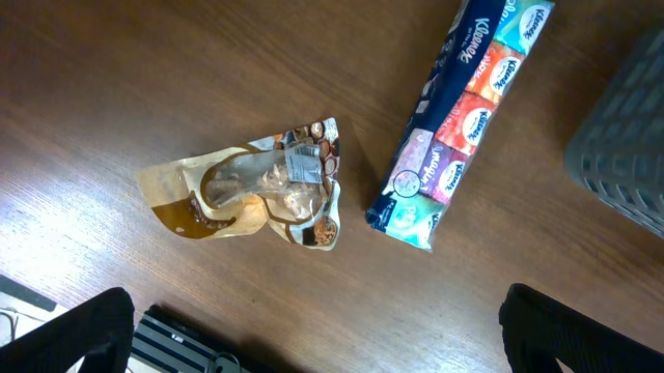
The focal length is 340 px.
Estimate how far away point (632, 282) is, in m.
0.405
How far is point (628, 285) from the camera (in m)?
0.406
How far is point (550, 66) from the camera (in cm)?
37.1
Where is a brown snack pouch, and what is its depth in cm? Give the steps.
Position in the image: (259, 182)
Edge pixels: (168, 227), (336, 182)
Apparent size = sqrt((336 - 168)^2 + (227 - 182)^2) = 174 px
True size ≈ 17.6 cm
Depth = focal length * true size / apparent size = 340 * 17.6 / 174 = 34.4 cm
